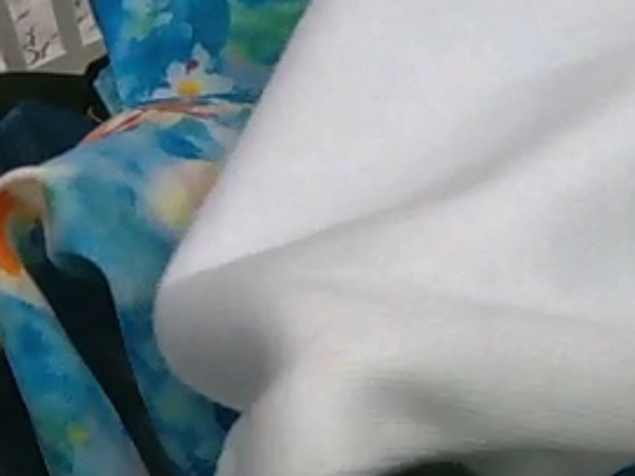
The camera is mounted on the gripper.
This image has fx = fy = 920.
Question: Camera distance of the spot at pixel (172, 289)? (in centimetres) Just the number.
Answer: 12.7

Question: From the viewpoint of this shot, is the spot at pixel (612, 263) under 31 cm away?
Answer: yes

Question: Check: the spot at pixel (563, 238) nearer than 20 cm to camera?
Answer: yes

